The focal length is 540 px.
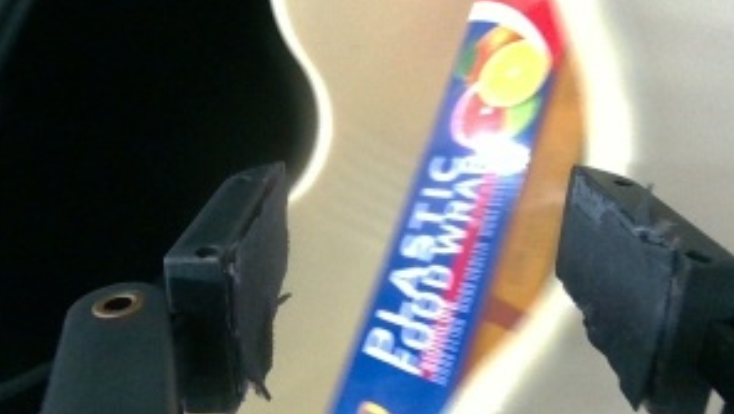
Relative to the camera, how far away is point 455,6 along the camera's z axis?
0.279 metres

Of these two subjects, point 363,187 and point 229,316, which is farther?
point 363,187

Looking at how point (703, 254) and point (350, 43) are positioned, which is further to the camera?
point (350, 43)

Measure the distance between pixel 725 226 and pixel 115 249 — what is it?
83.2cm

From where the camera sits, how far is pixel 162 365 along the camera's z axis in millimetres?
59

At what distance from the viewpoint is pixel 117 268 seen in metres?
0.842

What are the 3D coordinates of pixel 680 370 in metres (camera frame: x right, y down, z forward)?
(0.042, 0.022, 0.073)

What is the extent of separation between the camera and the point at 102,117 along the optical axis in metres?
0.798

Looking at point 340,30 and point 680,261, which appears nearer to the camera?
point 680,261

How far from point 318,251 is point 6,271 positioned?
70.3 cm

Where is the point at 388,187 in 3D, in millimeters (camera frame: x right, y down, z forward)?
(11, -11, 287)

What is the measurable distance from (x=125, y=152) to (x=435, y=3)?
67.7 centimetres

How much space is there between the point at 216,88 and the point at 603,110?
80.0 centimetres

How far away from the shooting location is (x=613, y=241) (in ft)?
0.271

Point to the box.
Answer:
[467,219]

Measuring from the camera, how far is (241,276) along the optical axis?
2.88 inches

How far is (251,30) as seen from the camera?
2.806ft

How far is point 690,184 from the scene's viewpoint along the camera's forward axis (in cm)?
15.9
